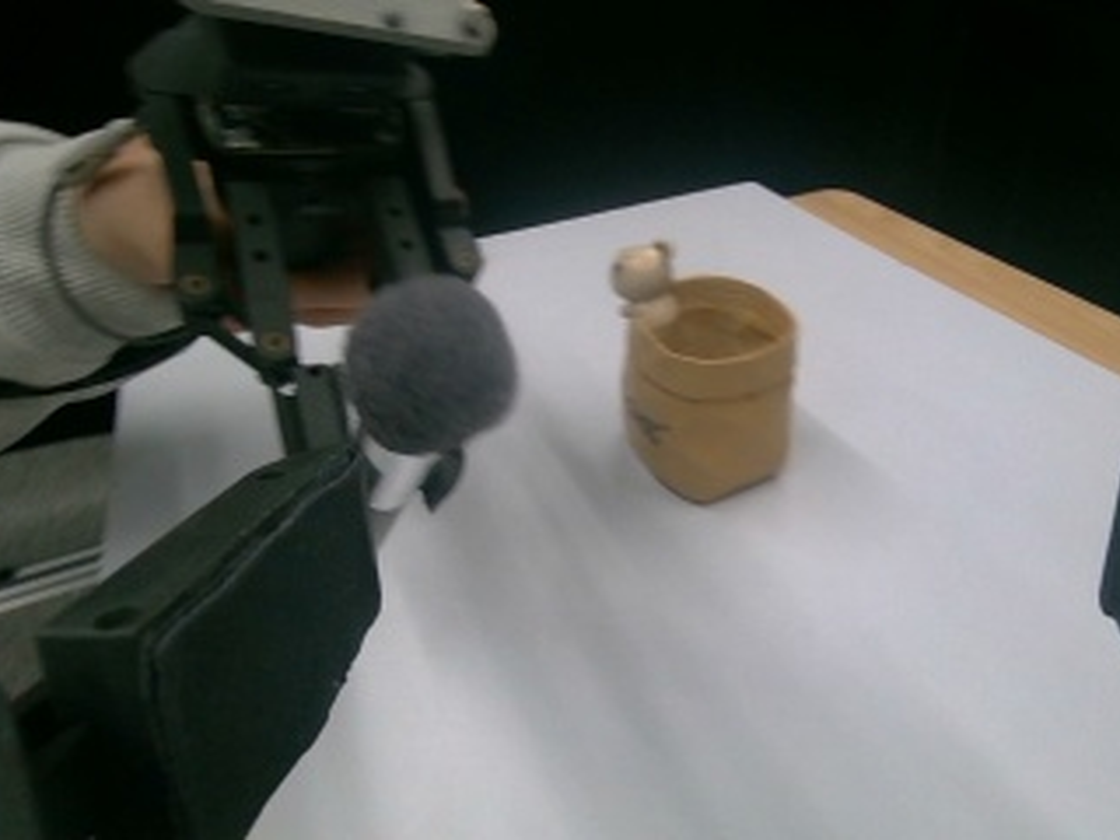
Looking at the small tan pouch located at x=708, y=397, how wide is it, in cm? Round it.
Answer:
I'd say 8 cm.
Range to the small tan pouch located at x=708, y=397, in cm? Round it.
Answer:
31 cm, roughly.
